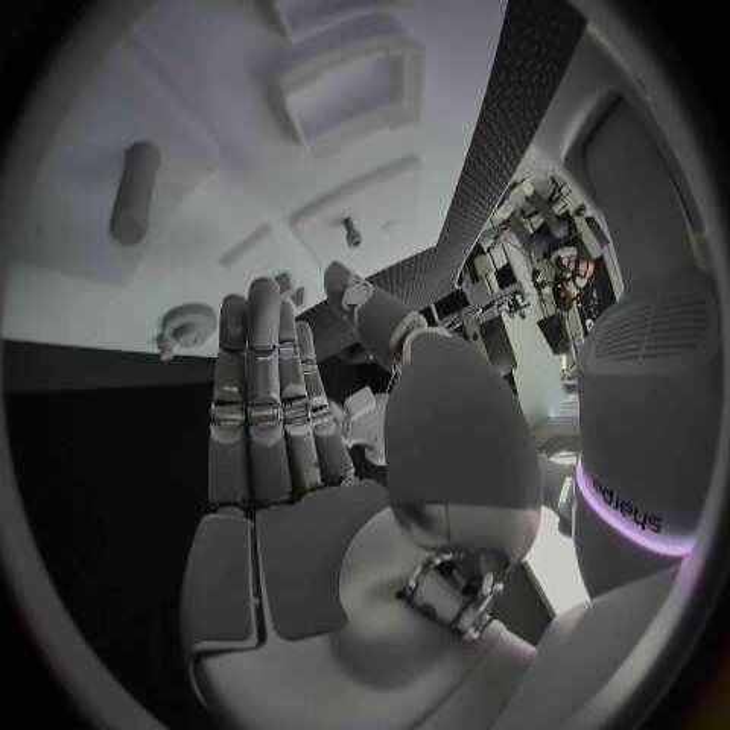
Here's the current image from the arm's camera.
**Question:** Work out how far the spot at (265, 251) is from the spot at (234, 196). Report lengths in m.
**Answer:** 0.059

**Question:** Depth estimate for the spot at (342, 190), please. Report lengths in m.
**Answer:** 0.134

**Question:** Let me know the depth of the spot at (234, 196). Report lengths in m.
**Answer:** 0.098

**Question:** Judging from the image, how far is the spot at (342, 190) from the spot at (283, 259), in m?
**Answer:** 0.078

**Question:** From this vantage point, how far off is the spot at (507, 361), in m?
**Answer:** 1.178

